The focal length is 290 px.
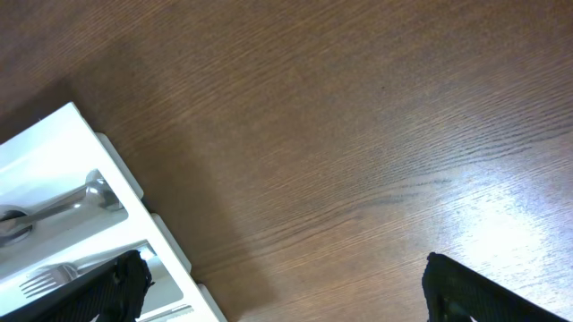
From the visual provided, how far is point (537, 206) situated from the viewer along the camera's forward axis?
28.2 centimetres

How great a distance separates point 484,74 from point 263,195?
24.2 centimetres

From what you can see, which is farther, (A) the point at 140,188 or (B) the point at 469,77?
(A) the point at 140,188

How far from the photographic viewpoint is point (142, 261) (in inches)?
3.70

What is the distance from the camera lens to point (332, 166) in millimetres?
301

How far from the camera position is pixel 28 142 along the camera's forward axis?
0.30 m

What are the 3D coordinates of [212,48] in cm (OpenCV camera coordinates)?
(-7.0, -11.0, 28.6)

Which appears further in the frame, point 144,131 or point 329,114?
point 144,131

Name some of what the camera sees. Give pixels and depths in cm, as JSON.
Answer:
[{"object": "container", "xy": [62, 134], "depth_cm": 29.0}]

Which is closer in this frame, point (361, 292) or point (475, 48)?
point (475, 48)

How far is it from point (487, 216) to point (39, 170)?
0.49 m

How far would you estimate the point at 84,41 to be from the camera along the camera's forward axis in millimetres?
304

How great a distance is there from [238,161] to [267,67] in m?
0.10

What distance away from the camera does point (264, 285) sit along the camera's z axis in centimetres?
35.4

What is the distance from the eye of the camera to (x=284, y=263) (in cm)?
34.1

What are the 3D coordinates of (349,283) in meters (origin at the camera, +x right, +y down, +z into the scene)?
(0.076, 0.144, 0.336)

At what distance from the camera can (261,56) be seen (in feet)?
0.92

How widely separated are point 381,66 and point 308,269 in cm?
23.4
